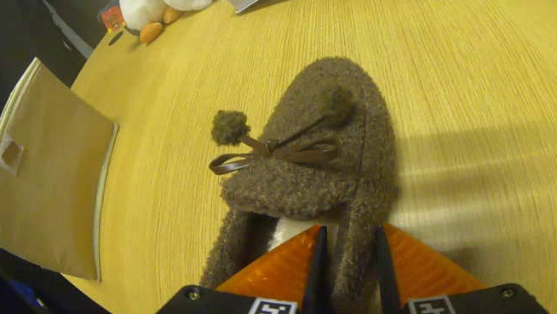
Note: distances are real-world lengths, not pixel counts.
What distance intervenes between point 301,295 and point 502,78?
9.22 inches

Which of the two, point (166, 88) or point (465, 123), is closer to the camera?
point (465, 123)

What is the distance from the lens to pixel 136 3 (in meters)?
0.40

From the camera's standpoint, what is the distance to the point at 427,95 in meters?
0.20

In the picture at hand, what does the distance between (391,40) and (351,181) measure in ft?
0.60

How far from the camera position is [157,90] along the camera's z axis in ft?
1.23

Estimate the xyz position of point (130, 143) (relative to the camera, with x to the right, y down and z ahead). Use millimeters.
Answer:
(-211, -12, 356)

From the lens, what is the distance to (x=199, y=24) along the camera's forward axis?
1.337 ft

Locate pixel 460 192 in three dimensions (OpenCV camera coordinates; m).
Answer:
(0.119, 0.032, 0.159)

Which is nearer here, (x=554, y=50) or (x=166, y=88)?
(x=554, y=50)

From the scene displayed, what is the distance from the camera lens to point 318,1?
30.3 cm

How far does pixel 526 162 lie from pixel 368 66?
168 millimetres

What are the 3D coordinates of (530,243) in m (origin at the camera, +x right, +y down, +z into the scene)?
(0.155, 0.076, 0.120)

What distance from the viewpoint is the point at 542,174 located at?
13.1cm

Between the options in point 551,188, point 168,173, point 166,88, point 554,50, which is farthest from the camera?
point 166,88

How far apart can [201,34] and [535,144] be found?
44.9 centimetres

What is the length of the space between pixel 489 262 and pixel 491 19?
10.40 inches

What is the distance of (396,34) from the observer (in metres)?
0.23

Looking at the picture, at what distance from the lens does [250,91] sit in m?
0.29

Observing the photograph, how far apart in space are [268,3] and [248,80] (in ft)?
0.53

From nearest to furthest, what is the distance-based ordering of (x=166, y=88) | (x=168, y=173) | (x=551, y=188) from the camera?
(x=551, y=188), (x=168, y=173), (x=166, y=88)

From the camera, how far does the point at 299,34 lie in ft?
0.95
